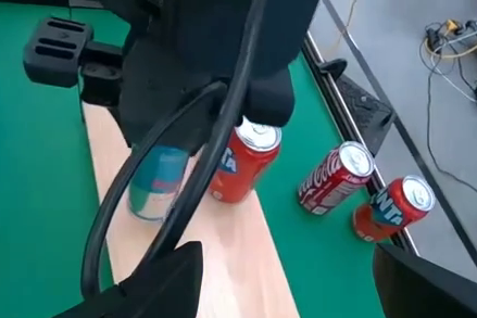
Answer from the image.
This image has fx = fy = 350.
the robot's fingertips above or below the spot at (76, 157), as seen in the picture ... below
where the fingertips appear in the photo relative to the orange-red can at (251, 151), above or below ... below
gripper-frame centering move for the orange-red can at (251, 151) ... 1.8 centimeters left, 2.7 centimeters down
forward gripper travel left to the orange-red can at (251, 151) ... 26.3 centimeters
